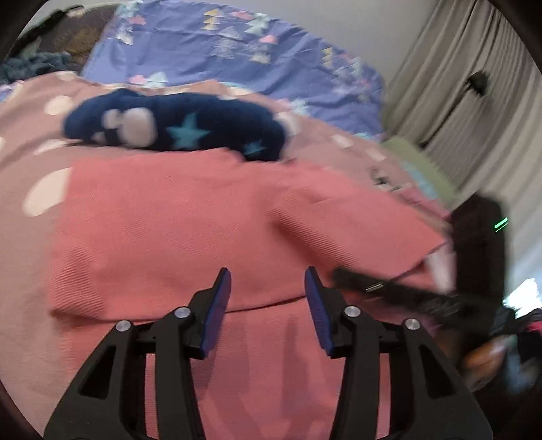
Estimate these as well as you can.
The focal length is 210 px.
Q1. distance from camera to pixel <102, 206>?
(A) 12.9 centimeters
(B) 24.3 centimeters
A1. (A)

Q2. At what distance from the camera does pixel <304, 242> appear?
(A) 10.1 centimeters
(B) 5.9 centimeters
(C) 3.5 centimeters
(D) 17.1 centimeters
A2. (D)

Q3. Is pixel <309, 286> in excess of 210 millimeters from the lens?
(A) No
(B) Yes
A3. (A)

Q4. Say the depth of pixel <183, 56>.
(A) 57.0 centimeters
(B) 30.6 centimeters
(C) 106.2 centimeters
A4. (A)

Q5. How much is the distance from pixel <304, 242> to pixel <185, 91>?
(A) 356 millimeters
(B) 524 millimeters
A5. (B)

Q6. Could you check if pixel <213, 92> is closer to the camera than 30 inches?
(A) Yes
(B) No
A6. (A)

